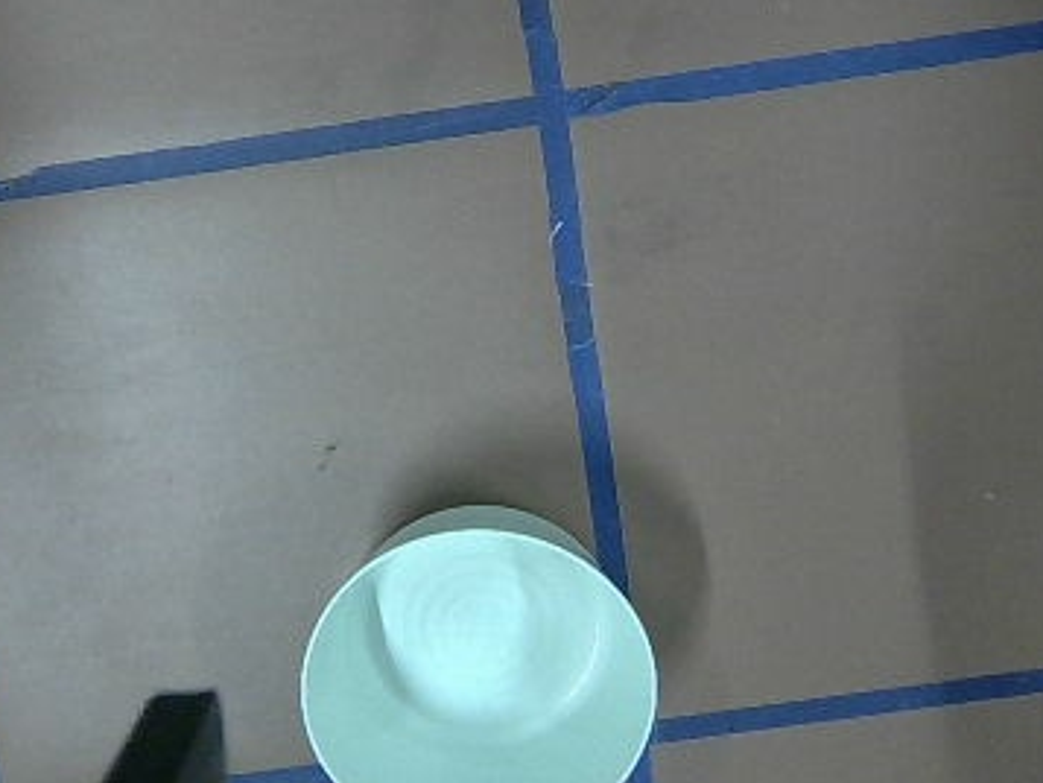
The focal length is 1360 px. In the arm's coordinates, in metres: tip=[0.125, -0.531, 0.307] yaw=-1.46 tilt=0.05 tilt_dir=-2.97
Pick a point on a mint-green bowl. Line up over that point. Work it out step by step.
Mint-green bowl: at (480, 676)
Spot straight below the gripper: (563, 249)
Error right in the picture ≈ -0.033 m
Error up in the picture ≈ -0.160 m
Picture right, in the arm's axes = (cos(yaw), sin(yaw)) = (cos(-1.46), sin(-1.46)) = (0.111, -0.994)
Picture up, in the arm's axes = (-sin(yaw), cos(yaw)) = (0.994, 0.111)
Move = error right * picture right + error up * picture up = -0.033 * (0.111, -0.994) + (-0.160) * (0.994, 0.111) = (-0.163, 0.015) m
New position = tip + move = (0.125, -0.531) + (-0.163, 0.015) = (-0.038, -0.516) m
Length of the move = sqrt((-0.163)^2 + 0.015^2) = 0.164 m
Lined up before the move (within 0.02 m)? 0.164 >= 0.02, so no
